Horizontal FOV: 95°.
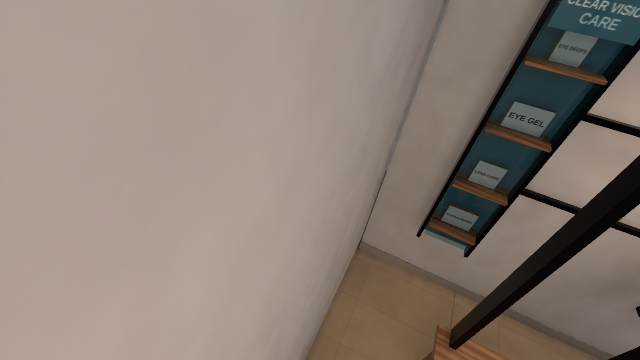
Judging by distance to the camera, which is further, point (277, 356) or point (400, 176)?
point (400, 176)

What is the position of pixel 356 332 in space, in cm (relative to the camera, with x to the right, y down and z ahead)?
(33.4, 139.7, 269.8)

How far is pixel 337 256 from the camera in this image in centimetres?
162.3

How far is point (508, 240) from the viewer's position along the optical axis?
2487mm

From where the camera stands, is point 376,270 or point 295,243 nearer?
point 295,243

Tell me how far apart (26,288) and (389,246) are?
3.22 metres

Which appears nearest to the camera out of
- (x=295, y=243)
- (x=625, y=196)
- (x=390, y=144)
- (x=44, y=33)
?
(x=44, y=33)

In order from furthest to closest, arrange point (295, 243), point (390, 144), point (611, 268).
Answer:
point (611, 268) > point (390, 144) > point (295, 243)

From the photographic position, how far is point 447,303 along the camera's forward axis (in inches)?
118.85

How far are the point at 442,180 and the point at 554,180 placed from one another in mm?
728

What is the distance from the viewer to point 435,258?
117.17 inches

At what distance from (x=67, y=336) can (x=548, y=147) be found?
208.3cm

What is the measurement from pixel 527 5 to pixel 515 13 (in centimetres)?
5.9

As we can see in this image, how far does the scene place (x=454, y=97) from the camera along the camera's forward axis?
2017 mm

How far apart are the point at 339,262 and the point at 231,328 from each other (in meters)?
1.50

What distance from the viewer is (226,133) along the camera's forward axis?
254 mm

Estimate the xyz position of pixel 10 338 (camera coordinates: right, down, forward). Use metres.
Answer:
(-0.159, 0.081, 0.151)

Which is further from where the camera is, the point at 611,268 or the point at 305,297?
the point at 611,268

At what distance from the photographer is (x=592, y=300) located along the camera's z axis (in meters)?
2.47

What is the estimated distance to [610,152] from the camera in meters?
1.81

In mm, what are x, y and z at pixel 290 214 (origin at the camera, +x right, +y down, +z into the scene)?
(-52, 60, 516)

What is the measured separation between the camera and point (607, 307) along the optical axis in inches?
96.42

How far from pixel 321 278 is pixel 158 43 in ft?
4.17
